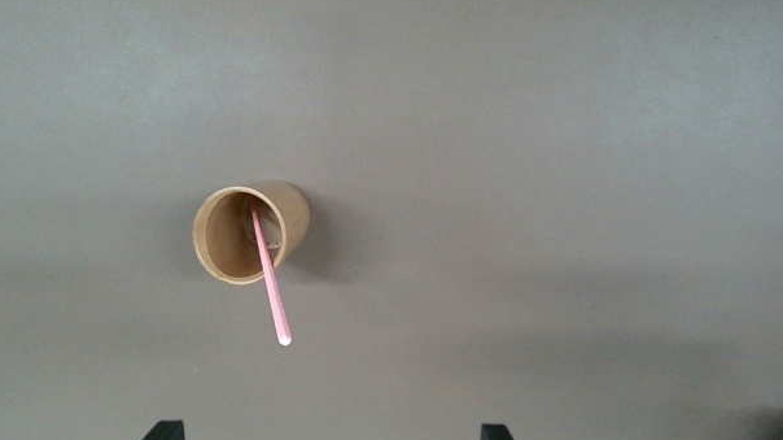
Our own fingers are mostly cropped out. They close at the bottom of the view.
Q1. How far is the pink chopstick beyond where the jaws currently end, along the gripper axis?
A1. Approximately 210 mm

Q2. How far must I translate sideways so my jaws align with the tan-brown cup?
A2. Left: 124 mm

Q3. Is the gripper currently to the right of the pink chopstick, so that it must move left? (yes/no)
A3. Yes

Q4. If we only count the gripper's forward direction, how far is the tan-brown cup from the fingertips?
A4. Approximately 308 mm

